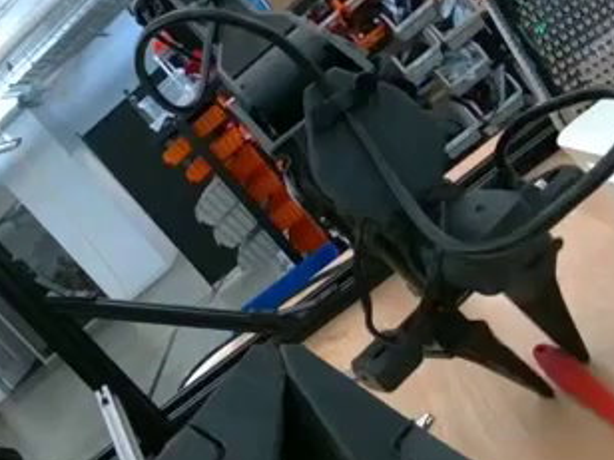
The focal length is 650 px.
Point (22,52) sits 4539 mm from the camera.
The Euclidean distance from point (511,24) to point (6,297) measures 609 mm.
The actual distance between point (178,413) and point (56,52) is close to 4497 mm.
